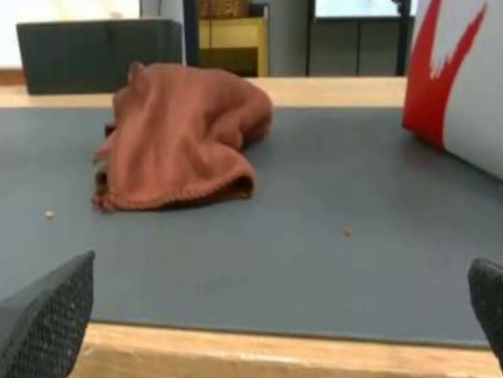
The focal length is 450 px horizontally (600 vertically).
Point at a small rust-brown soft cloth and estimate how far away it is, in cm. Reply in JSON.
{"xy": [186, 122], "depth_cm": 29.3}
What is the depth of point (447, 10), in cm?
33.1
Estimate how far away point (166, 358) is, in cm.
16.1
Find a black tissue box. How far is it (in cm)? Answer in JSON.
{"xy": [69, 57], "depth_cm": 66.2}
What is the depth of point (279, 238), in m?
0.231
